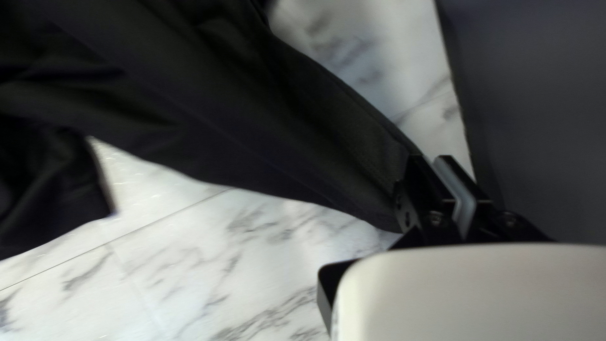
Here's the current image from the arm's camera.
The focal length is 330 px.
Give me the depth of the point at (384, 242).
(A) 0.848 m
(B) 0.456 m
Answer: B
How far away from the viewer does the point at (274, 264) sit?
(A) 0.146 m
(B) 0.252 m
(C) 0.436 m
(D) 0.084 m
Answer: C
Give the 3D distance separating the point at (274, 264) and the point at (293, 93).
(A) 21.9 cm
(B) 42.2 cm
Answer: A
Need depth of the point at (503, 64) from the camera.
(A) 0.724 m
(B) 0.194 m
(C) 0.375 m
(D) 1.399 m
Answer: C
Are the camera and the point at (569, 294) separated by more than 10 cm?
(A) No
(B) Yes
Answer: A
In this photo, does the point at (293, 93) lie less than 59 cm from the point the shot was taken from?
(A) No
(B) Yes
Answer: B
